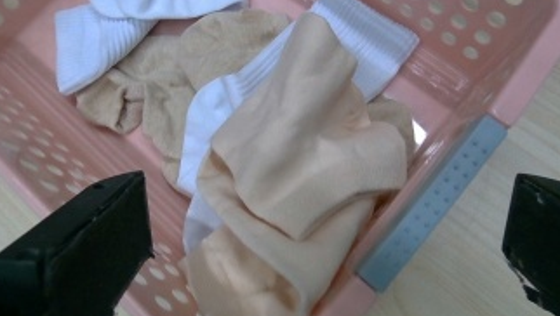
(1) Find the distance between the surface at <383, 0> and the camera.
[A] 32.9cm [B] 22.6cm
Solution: [B]
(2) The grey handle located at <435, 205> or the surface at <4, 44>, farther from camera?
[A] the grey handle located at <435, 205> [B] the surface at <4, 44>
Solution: [B]
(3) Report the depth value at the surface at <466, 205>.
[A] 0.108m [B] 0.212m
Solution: [B]
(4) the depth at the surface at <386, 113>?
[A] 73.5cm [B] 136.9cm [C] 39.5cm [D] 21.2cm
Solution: [D]
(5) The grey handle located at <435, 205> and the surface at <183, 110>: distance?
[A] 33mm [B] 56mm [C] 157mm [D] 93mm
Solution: [C]
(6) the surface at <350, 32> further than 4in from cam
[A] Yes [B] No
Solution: [A]
